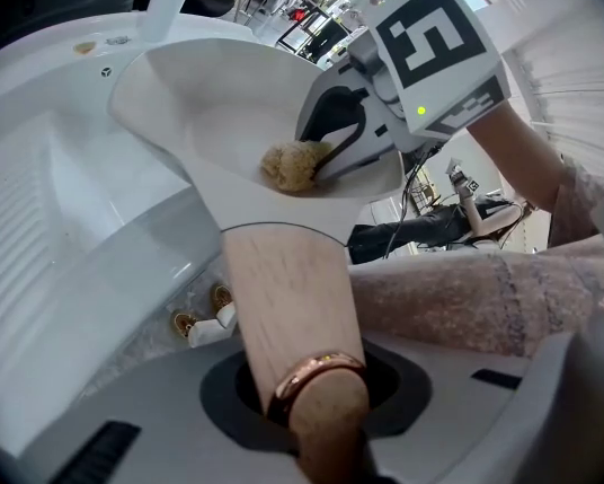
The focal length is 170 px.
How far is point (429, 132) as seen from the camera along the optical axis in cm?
7.6

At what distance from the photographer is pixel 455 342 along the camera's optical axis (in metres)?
0.053

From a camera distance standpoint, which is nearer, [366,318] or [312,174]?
[366,318]

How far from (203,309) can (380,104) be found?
0.959 meters

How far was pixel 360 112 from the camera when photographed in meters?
0.119

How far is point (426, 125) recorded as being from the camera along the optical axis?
0.068 m

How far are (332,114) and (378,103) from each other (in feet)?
0.195

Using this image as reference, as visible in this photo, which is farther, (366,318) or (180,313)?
(180,313)

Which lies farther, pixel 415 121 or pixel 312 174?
pixel 312 174

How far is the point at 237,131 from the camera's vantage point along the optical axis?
0.172 meters

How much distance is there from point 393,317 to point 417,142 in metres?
0.119

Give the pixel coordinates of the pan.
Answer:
(206, 100)

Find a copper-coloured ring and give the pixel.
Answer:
(317, 371)

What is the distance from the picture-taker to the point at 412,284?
0.282 feet

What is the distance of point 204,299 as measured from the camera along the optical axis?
2.528ft

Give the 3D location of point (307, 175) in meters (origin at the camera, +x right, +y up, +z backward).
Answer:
(0.005, 0.070, -0.173)

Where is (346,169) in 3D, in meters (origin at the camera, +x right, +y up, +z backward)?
(0.042, 0.070, -0.154)

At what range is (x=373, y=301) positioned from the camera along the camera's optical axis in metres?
0.094

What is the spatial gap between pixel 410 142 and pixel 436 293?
0.105 metres
